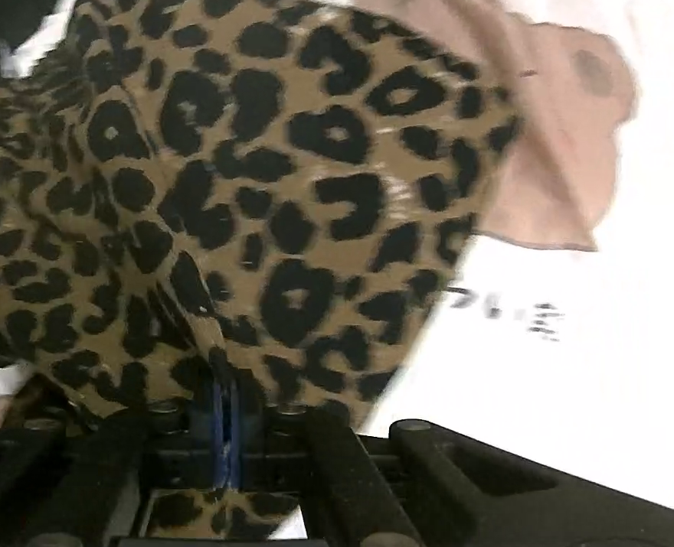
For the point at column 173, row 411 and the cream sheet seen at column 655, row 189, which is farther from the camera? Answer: cream sheet seen at column 655, row 189
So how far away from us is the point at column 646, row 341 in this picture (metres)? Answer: 0.259
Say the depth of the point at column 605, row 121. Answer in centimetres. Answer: 30.1
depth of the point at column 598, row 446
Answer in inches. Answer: 9.7
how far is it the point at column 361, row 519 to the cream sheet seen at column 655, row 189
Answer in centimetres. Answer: 28.9
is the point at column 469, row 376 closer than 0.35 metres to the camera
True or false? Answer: True.
